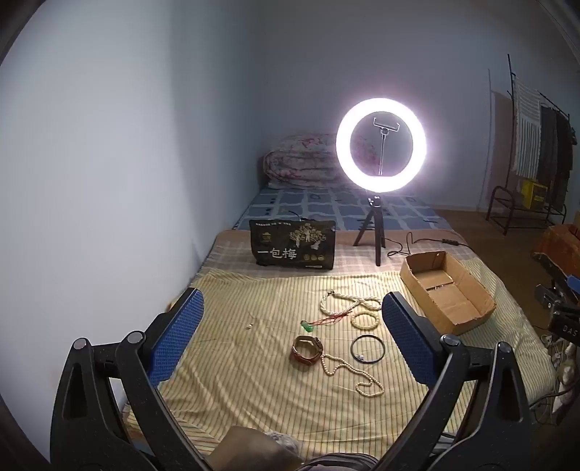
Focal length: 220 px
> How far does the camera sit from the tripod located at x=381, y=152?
about 54.3 cm
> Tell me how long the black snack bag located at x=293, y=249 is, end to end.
about 23.7 cm
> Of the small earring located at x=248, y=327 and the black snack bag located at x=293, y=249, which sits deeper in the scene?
the black snack bag
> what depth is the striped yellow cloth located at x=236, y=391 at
about 30.9 cm
